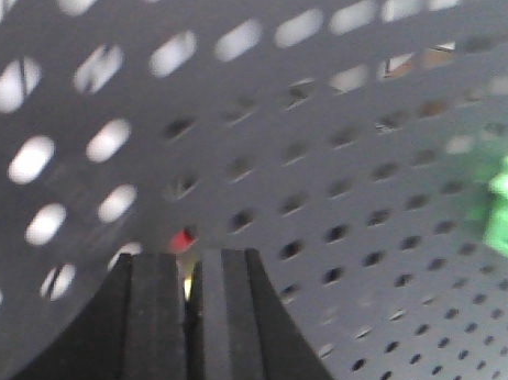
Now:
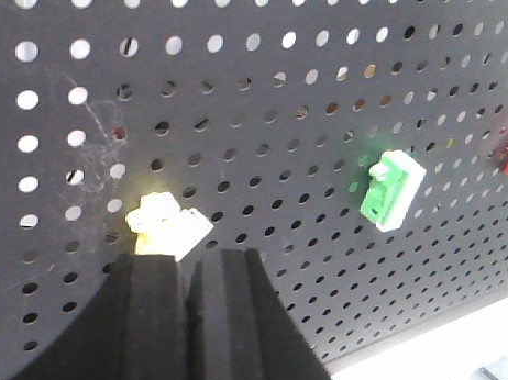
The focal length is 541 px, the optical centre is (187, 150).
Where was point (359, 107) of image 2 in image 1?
[471, 99]
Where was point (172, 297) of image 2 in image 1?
on the gripper
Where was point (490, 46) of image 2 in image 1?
out of view
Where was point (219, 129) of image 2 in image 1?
[271, 168]
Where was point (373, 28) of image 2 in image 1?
out of view
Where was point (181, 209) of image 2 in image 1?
hidden
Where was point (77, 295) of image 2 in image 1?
out of view
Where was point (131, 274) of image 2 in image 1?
on the gripper
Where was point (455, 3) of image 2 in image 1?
out of view
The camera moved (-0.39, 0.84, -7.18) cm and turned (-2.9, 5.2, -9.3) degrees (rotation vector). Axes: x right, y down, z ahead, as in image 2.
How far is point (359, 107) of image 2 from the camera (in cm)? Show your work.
In image 1: (471, 99)
Lens distortion: small
With the camera's turn undone = (471, 99) rotated by (2.9, -5.2, 9.3) degrees = (419, 115)
Parallax in x = 419 − 359 = 60 px
Pixels from centre = 419 − 187 = 232 px
Depth = (focal length × move right − pixels from centre × move ahead) / parallax = (541 × (-0.39) − 232 × (-7.18)) / 60 = (-210.99 − (-1665.76)) / 60 = 1454.77 / 60 = 24.2 cm
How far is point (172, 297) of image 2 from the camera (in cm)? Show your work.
In image 1: it moves with the camera, so can't triangulate
Depth by eye ≈ 9.0 cm
